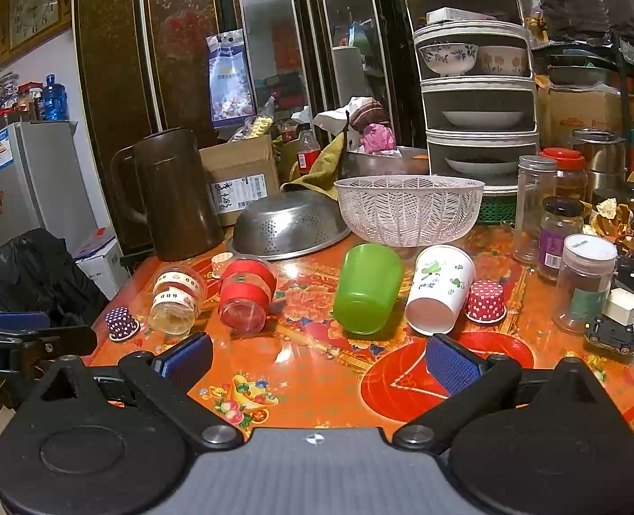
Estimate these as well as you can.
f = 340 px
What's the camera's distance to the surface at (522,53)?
438 mm

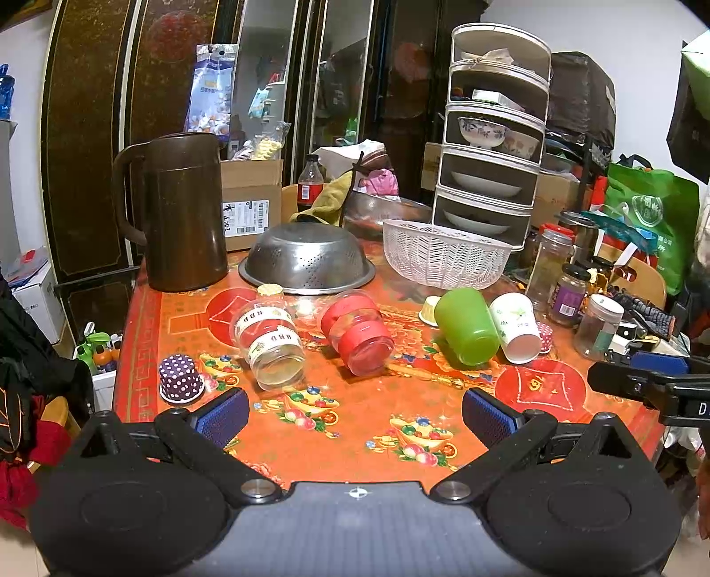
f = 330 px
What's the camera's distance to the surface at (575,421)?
309 mm

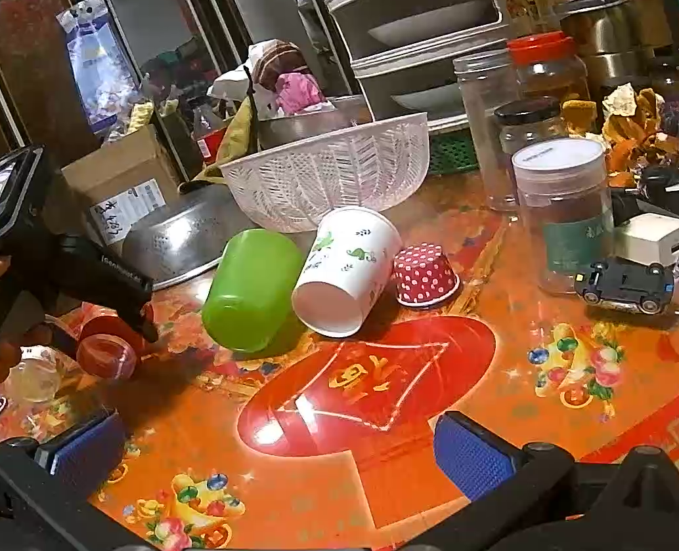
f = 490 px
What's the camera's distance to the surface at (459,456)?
115 mm

